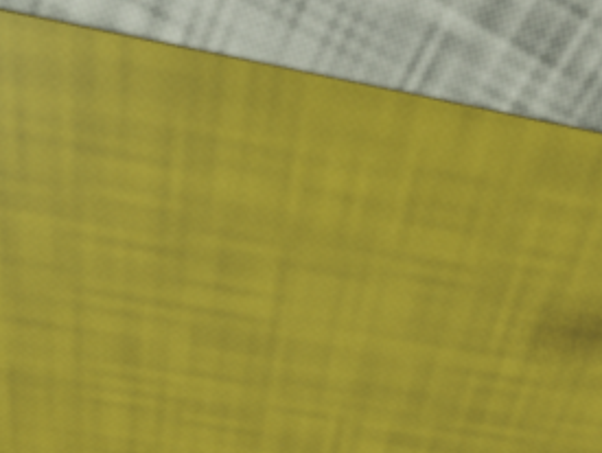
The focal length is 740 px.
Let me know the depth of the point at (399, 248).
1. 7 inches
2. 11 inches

1.

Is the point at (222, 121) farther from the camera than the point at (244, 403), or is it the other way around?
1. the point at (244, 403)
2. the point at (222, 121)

1.

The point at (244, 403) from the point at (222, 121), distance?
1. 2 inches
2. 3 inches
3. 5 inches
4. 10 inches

2.

